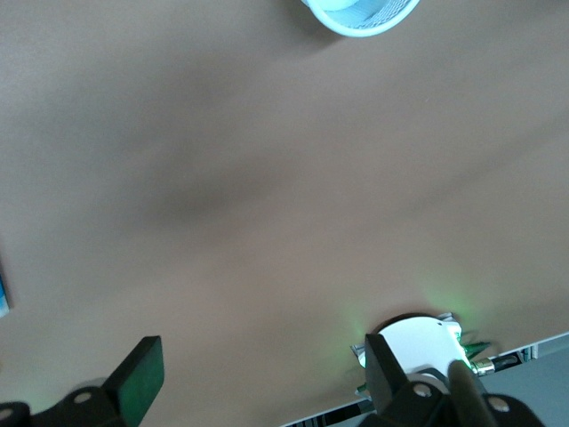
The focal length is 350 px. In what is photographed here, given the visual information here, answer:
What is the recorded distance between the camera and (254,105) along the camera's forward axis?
1.158ft

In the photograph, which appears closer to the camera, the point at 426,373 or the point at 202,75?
the point at 202,75

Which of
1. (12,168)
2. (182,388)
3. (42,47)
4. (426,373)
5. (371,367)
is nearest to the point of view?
(371,367)

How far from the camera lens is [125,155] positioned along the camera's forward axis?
368mm

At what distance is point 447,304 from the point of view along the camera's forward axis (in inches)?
22.87

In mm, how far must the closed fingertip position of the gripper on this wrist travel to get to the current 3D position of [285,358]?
500

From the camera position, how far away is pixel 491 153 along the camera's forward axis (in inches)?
16.38

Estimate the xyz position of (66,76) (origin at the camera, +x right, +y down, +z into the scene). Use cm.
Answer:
(-20.6, -12.9, 31.9)

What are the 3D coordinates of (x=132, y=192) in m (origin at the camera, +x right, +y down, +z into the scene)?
(-0.177, -0.026, 0.395)

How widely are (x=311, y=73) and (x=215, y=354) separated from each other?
479mm

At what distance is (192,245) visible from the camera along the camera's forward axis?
44.9cm

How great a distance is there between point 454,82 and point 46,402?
818 millimetres

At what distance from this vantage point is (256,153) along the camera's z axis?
0.38m

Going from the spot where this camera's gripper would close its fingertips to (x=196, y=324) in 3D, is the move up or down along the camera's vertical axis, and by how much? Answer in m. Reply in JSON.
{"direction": "down", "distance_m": 0.112}

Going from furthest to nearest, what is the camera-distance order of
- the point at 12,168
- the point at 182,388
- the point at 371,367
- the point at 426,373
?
the point at 182,388 > the point at 426,373 > the point at 12,168 > the point at 371,367

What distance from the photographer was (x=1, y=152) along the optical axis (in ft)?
1.16

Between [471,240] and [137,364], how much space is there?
1.629 ft

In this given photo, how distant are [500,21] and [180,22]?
0.999 ft

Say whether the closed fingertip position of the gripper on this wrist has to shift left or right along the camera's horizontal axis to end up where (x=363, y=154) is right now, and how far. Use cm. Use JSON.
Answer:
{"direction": "right", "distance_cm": 10.0}

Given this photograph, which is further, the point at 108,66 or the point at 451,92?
the point at 451,92

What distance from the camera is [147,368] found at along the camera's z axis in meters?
0.13

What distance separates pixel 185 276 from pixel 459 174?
38.5 centimetres

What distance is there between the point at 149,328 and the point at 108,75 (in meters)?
0.38

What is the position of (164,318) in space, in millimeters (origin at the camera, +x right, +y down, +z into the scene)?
(-188, 159, 525)

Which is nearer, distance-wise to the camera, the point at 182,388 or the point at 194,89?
the point at 194,89

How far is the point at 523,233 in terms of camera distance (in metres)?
0.50

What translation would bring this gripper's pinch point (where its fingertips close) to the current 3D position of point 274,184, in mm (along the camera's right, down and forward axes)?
(-4, -96, 245)
